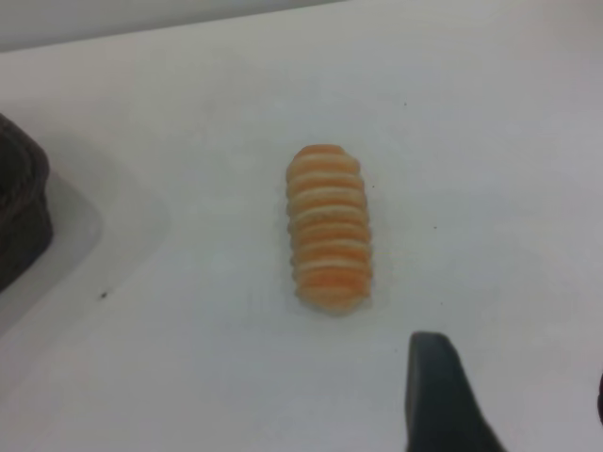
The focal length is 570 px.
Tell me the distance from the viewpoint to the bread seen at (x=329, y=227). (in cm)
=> 42.8 cm
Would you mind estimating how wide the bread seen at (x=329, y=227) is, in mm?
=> 63 mm
